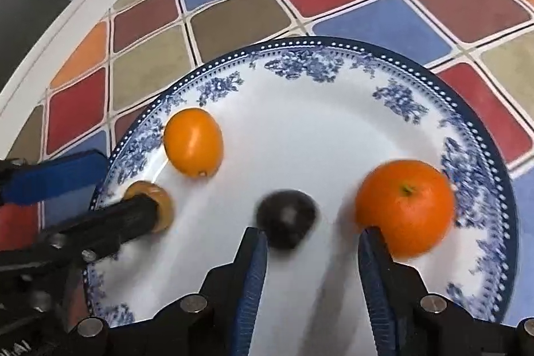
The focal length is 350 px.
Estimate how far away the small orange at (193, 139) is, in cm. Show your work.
Real size ~ 3.5 cm
Edge pixels: (193, 107), (193, 176)
Size in pixels = 176 - 107 = 69 px
Depth = focal length * real size / size in pixels = 350 * 3.5 / 69 = 17.8 cm
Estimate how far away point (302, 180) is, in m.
0.170
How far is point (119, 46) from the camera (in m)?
0.272
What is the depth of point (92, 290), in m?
0.149
